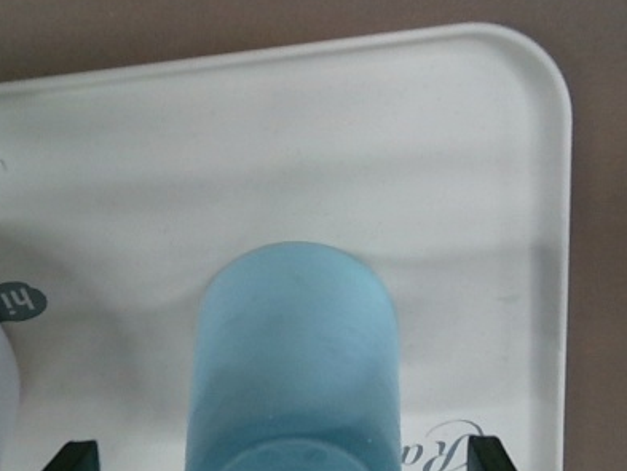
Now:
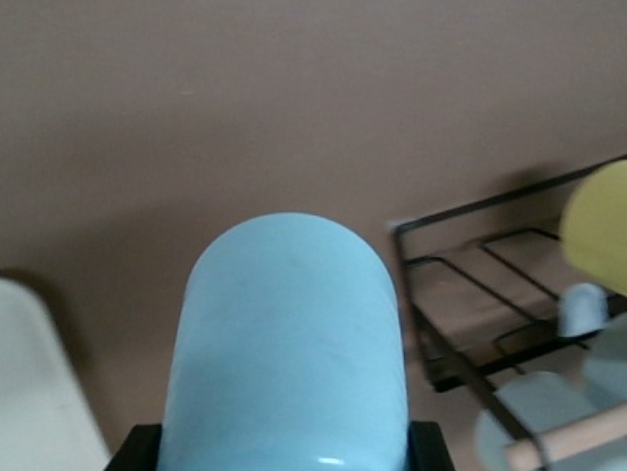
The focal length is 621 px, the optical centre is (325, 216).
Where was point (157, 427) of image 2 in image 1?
on the gripper
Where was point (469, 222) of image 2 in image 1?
out of view
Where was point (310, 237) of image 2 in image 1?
moved
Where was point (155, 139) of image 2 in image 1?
out of view
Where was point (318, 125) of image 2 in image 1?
out of view
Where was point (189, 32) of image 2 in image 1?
out of view
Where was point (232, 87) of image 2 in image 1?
out of view
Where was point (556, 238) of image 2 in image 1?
out of view
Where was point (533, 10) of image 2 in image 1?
out of view
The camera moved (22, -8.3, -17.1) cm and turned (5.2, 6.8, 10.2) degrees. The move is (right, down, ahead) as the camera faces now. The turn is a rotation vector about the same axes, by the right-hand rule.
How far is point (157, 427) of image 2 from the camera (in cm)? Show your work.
In image 1: it moves with the camera, so can't triangulate
Estimated depth ≈ 15.6 cm
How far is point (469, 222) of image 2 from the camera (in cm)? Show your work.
In image 1: out of view, so can't triangulate
Estimated depth ≈ 43.7 cm
